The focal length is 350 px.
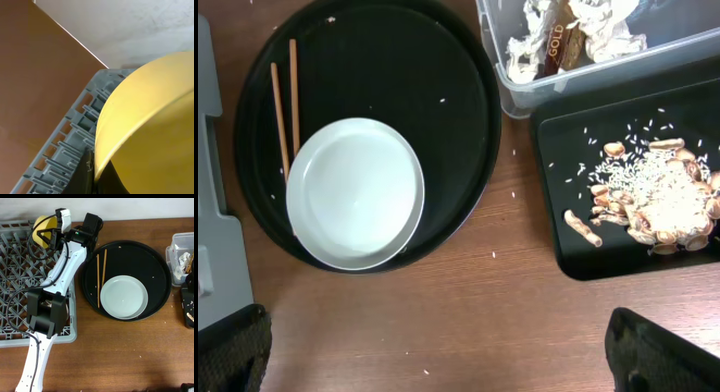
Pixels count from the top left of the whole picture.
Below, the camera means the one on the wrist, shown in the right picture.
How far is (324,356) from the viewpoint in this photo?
0.447 meters

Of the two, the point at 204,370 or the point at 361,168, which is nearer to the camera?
the point at 204,370

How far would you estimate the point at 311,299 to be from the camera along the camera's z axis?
1.492 feet

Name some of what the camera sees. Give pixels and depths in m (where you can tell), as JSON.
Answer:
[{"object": "gold-brown wrapper", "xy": [560, 39], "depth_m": 0.381}, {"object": "black rectangular tray", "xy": [569, 164], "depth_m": 0.404}, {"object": "round black tray", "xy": [396, 65], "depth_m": 0.446}, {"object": "pale grey plate", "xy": [356, 193], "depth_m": 0.443}, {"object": "clear tub", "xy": [657, 49]}]

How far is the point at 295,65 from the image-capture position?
1.542 ft

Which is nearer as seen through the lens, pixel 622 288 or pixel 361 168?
pixel 622 288

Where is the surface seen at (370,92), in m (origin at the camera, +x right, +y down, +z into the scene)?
(-0.115, -0.134, 0.451)

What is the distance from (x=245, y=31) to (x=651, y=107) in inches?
21.79

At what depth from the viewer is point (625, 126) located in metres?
0.396

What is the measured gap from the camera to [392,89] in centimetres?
44.6

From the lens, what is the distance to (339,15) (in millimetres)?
463

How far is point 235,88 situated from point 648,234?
22.61 inches

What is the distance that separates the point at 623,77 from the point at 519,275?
0.795 ft

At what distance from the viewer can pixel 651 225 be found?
1.255 ft

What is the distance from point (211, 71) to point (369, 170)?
0.973 feet

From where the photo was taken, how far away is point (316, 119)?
46.4 centimetres

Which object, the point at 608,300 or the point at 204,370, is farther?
the point at 608,300

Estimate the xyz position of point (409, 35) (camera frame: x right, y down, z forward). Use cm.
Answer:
(-6.3, -20.4, 44.5)
